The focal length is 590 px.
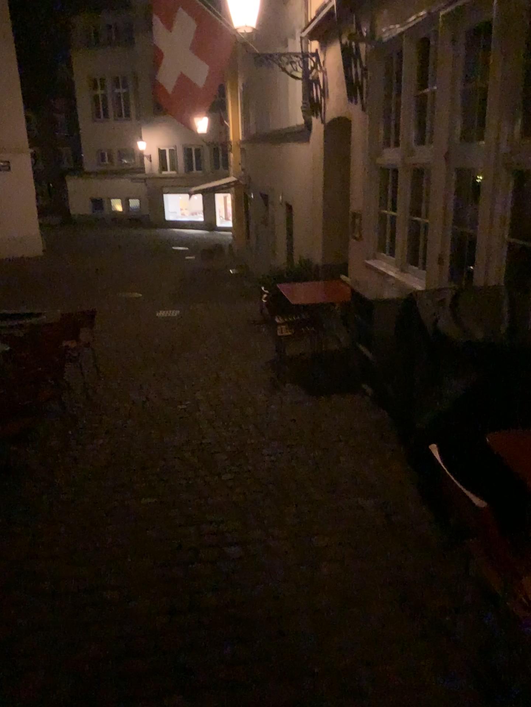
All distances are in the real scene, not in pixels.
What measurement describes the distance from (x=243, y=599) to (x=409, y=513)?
1051 millimetres

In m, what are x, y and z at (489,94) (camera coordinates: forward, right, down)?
(3.53, 1.35, -1.52)

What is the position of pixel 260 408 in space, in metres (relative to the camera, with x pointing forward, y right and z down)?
(4.82, -0.04, 0.52)

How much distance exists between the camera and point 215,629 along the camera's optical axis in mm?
2227

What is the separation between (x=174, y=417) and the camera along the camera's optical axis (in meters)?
4.70

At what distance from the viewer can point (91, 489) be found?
3.52m

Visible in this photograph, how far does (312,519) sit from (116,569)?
100 cm

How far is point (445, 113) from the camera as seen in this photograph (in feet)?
13.8

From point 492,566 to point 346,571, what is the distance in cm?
96

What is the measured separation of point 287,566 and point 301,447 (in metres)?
1.40

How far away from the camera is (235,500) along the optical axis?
3307 millimetres

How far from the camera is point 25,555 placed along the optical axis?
9.20ft

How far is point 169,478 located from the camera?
3.64 metres

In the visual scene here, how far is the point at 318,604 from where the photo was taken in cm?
234

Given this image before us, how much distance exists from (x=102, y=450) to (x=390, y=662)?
8.70 ft

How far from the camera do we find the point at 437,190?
4.47 m

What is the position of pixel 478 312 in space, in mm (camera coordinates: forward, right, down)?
(2965, 1080, -170)
